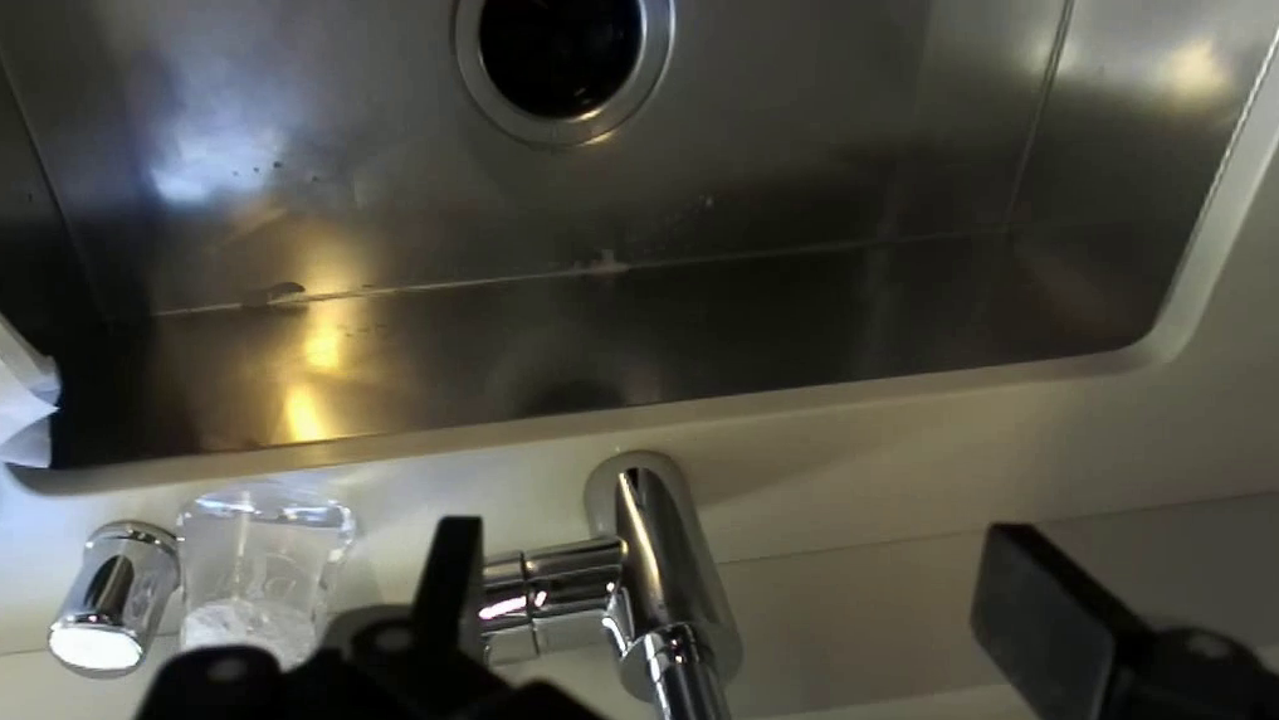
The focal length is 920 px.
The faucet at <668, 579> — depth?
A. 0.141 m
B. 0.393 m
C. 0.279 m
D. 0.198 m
B. 0.393 m
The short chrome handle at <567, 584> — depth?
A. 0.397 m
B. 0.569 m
A. 0.397 m
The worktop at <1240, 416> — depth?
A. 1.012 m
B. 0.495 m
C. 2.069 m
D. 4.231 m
B. 0.495 m
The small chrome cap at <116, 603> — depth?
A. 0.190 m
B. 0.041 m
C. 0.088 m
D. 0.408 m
D. 0.408 m
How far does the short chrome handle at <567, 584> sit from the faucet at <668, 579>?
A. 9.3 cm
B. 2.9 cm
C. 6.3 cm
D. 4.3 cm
D. 4.3 cm
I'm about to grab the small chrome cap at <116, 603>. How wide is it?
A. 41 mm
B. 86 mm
A. 41 mm
